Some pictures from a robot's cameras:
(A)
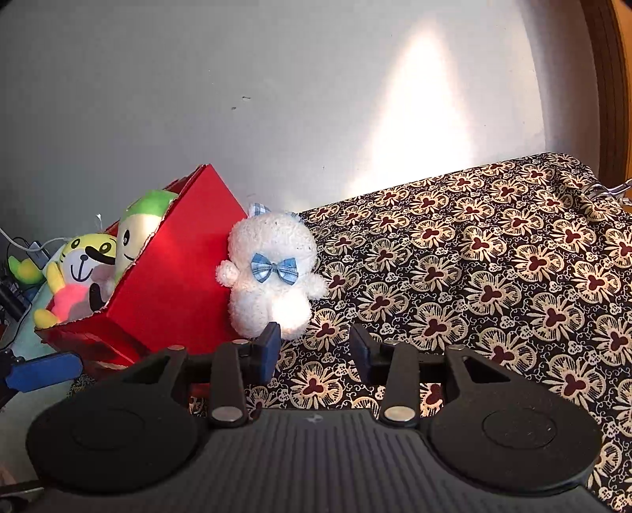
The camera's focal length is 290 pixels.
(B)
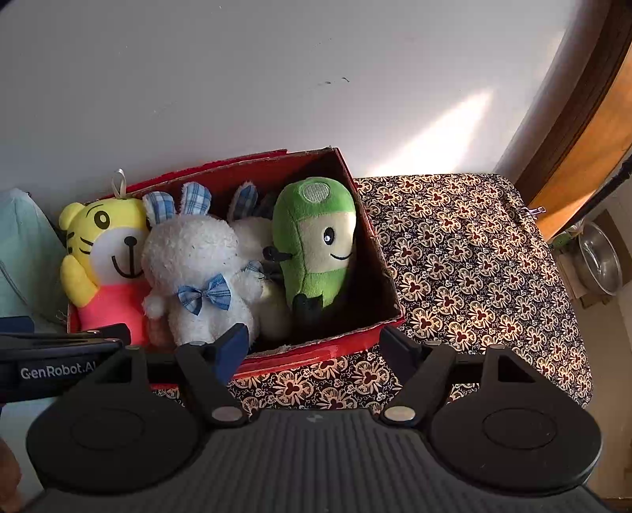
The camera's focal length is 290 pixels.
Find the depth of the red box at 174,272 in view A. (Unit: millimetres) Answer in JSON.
{"answer_mm": 213}
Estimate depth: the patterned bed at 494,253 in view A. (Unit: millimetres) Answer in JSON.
{"answer_mm": 216}
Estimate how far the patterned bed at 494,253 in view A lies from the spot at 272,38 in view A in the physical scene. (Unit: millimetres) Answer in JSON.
{"answer_mm": 313}
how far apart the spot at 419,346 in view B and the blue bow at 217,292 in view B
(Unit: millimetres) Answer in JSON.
{"answer_mm": 165}
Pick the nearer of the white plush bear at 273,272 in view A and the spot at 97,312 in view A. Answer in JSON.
{"answer": "spot at 97,312 in view A"}
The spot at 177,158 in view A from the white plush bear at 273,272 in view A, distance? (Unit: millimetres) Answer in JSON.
{"answer_mm": 271}
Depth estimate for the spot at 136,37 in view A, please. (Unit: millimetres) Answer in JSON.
{"answer_mm": 254}
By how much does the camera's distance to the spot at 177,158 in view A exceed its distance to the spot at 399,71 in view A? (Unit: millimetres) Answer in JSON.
{"answer_mm": 127}
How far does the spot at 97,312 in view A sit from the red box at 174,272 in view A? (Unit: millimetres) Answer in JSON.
{"answer_mm": 73}
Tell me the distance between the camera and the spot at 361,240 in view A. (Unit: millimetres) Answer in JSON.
{"answer_mm": 302}
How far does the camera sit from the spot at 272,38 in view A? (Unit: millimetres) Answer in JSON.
{"answer_mm": 256}
